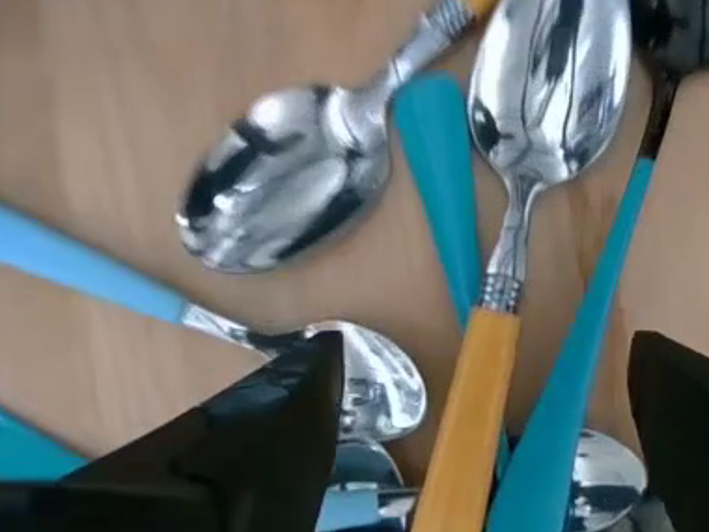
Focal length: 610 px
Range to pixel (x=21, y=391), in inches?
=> 7.2 in
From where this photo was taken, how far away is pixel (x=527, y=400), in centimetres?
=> 16.2 cm
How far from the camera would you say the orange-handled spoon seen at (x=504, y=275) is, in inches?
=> 6.0 in
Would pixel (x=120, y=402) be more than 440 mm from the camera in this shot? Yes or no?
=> No
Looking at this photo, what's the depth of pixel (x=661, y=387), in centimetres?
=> 8.9 cm
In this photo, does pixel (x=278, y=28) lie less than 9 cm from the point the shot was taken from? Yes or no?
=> No
